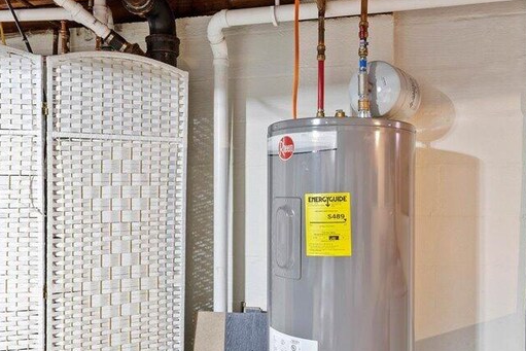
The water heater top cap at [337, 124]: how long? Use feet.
roughly 1.6ft
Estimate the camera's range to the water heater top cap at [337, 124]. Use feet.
roughly 5.5ft
